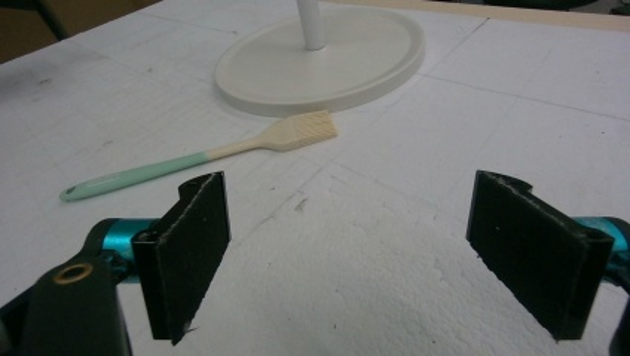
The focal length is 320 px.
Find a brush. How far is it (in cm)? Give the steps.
Position in the image: (300, 129)
Edges: (61, 198), (331, 121)
Apparent size = √((331 - 61)² + (198 - 121)²) = 281 px
Physical size ≈ 20.2 cm
Depth = focal length · physical size / apparent size = 320 · 20.2 / 281 = 23.0 cm
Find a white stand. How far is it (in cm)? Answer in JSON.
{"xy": [281, 77], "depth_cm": 28.5}
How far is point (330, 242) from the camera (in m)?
0.17
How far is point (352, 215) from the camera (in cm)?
17.8
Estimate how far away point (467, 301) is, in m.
0.14
